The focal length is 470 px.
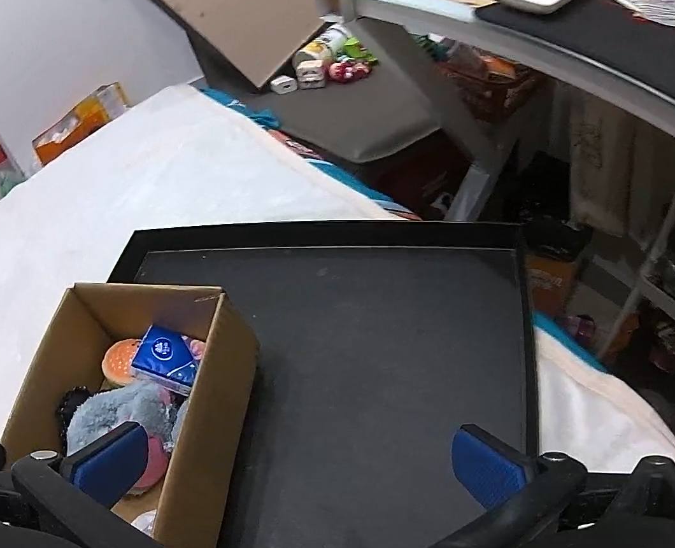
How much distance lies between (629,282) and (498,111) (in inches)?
20.44

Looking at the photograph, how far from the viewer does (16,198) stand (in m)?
0.681

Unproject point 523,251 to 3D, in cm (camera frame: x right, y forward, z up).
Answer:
(16.6, 40.0, 2.2)

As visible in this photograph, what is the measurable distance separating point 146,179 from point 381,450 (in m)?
0.498

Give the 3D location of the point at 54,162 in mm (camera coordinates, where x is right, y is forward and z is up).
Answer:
(-506, 732, 214)

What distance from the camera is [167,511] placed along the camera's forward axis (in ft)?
0.782

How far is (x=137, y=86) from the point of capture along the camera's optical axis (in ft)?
5.114

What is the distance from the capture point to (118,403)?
0.316 m

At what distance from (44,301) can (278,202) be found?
312 mm

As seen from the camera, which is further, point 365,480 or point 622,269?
point 622,269

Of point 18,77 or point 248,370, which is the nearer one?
point 248,370

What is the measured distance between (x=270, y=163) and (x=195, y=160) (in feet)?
0.406

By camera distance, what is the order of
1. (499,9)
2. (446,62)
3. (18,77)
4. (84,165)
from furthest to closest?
1. (18,77)
2. (84,165)
3. (446,62)
4. (499,9)

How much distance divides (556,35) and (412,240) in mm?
237

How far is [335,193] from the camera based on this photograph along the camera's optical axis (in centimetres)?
51.9

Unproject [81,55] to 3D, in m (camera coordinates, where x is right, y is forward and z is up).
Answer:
(-0.874, 1.360, 0.795)

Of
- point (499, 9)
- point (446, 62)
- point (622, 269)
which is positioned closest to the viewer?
point (499, 9)

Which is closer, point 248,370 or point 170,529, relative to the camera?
point 170,529

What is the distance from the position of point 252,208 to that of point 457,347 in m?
0.285

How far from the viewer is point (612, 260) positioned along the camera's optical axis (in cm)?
87.3

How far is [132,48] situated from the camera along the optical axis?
1474 millimetres

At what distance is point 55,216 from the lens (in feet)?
2.030

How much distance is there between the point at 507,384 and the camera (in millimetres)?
354
